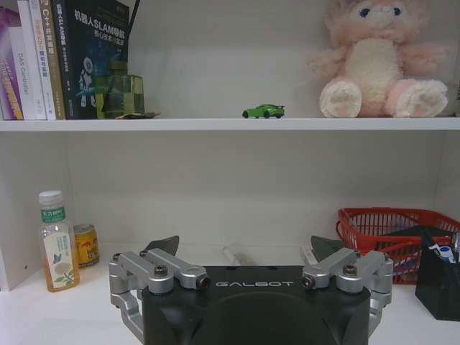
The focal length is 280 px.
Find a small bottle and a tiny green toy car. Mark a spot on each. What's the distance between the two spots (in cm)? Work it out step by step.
Small bottle: at (58, 247), depth ~ 55.5 cm
Tiny green toy car: at (266, 111), depth ~ 49.3 cm
Gap across the image ~ 47.7 cm
Depth gap = 55.5 - 49.3 = 6.2 cm
Distance = sqrt(gap across the image**2 + depth gap**2) = sqrt(47.7**2 + 6.2**2) = 48.1 cm
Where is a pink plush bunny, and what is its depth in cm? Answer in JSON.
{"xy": [369, 62], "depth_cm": 53.2}
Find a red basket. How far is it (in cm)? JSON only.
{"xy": [363, 223], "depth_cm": 72.0}
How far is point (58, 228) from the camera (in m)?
0.558
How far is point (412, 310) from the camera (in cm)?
51.2
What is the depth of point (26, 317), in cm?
50.3
